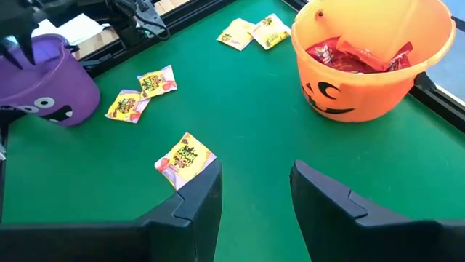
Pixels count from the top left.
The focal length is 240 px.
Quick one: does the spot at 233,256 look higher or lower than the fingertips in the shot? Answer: In the shot, the spot at 233,256 appears lower than the fingertips.
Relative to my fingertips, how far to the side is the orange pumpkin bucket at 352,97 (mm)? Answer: 135 millimetres right.
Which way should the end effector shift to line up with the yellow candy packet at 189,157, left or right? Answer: Left, as far as I can tell.
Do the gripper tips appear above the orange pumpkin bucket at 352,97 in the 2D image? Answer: No.
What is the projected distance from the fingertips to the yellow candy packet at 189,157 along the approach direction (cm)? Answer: About 26.4 centimetres along the axis.
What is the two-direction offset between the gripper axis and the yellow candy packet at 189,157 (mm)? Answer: Move the gripper 90 millimetres left and 128 millimetres down.
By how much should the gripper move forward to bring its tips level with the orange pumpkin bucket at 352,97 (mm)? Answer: About 195 millimetres, forward only.
